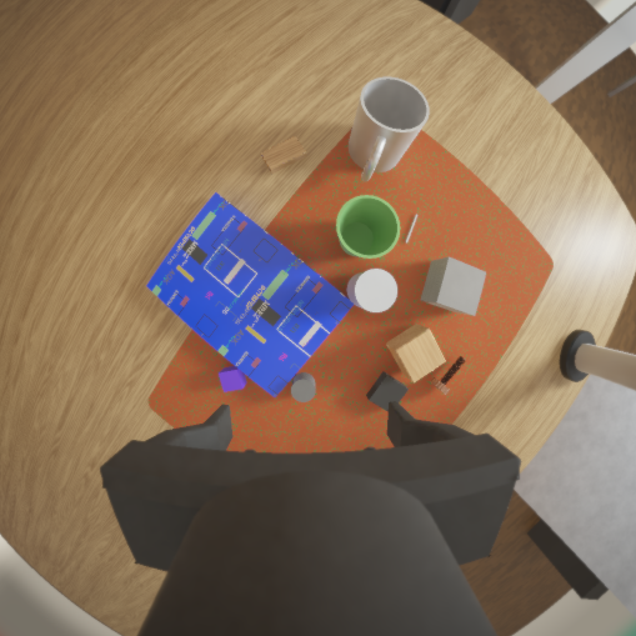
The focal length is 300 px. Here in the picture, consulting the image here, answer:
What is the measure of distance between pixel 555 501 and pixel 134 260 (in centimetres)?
165.6

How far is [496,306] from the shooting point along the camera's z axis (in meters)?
0.378

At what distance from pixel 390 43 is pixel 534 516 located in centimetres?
247.4

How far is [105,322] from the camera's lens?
37.0cm

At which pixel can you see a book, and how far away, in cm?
(248,295), 35.0 cm

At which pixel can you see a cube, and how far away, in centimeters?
(416, 352), 33.3 centimeters

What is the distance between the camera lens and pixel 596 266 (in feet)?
1.236

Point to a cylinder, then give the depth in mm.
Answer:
(372,290), 302 mm

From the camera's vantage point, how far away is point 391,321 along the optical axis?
37.7 centimetres

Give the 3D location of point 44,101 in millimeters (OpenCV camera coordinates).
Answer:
(-471, -365, 263)

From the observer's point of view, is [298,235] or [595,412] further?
[595,412]

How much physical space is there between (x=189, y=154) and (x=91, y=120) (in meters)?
0.237

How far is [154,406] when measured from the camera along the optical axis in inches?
15.09

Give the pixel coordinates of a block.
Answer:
(386, 391)

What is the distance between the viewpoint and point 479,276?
1.047 ft

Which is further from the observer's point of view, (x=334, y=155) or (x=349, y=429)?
(x=349, y=429)

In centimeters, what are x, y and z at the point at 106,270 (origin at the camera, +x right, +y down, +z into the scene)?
(-30.8, -6.6, 36.2)

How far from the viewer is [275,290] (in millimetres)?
350

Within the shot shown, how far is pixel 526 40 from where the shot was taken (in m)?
1.041

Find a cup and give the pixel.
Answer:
[367, 226]

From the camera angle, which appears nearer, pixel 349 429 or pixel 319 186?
pixel 319 186

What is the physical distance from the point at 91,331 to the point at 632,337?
2658mm
